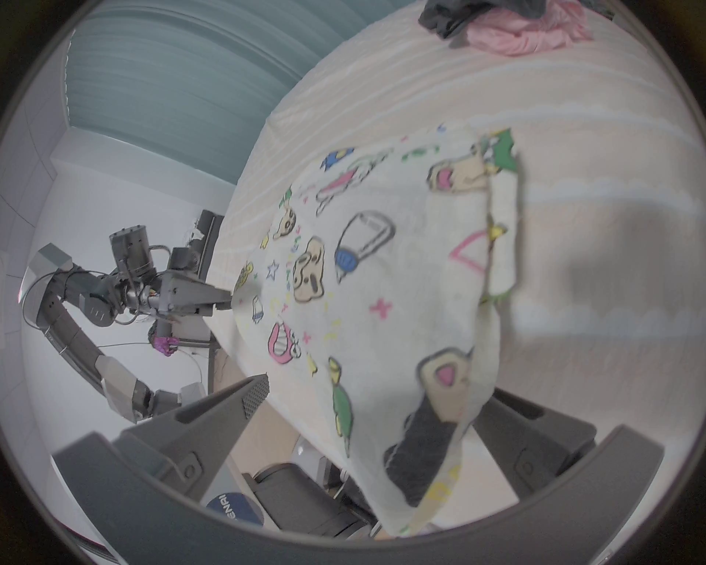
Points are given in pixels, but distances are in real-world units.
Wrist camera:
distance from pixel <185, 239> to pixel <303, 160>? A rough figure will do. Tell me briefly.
roughly 2.3 metres
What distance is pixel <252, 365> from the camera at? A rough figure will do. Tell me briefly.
It's roughly 0.3 metres from the lens.
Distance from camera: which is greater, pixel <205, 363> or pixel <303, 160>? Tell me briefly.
Pixel <205, 363> lies farther out.
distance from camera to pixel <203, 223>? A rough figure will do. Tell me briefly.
It's roughly 1.8 metres from the lens.
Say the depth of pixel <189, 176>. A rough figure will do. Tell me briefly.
Close to 1.6 metres.
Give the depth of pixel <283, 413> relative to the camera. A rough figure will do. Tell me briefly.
I'd say 0.2 metres.
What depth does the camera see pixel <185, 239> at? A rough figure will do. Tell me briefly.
About 1.7 metres from the camera.
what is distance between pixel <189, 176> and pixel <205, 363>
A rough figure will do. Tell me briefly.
The distance is about 2.3 metres.
